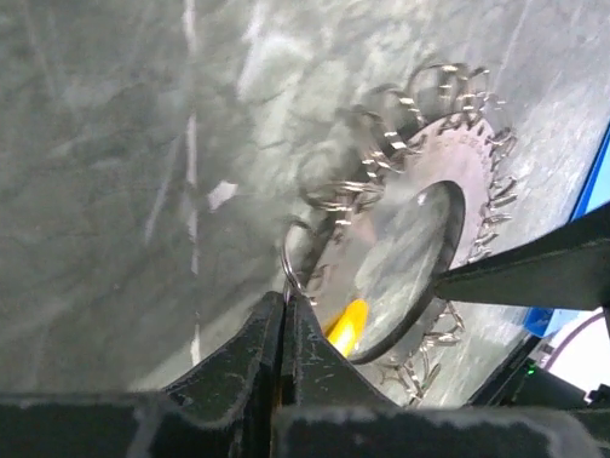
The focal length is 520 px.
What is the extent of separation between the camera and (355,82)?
157 mm

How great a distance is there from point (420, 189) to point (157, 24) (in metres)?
0.133

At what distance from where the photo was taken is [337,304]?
7.50 inches

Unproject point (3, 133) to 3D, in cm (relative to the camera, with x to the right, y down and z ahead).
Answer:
(-5.1, -1.6, 8.9)

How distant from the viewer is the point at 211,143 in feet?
0.406

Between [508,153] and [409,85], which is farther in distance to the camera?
[508,153]

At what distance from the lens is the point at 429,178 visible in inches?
8.30

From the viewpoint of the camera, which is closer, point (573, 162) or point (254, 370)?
point (254, 370)

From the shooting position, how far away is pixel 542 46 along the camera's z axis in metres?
0.259

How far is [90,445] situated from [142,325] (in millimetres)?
101

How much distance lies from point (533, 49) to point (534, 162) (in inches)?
3.50

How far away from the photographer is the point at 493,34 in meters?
0.213

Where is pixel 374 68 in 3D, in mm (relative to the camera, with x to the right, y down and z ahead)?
(21, -49, 161)

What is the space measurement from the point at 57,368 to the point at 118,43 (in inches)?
2.77

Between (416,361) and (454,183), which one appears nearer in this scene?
(454,183)

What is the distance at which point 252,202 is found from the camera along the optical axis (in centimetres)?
14.2

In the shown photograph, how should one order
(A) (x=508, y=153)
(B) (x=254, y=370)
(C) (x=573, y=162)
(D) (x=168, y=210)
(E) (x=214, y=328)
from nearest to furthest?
(B) (x=254, y=370), (D) (x=168, y=210), (E) (x=214, y=328), (A) (x=508, y=153), (C) (x=573, y=162)

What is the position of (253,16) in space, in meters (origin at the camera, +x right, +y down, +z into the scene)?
(-0.012, -0.048, 0.119)

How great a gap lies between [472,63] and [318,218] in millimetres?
98

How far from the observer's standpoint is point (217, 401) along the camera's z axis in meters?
0.074

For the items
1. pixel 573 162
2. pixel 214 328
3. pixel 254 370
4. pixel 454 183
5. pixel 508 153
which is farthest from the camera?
pixel 573 162

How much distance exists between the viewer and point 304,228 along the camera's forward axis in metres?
0.165

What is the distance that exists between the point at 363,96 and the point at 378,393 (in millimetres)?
106
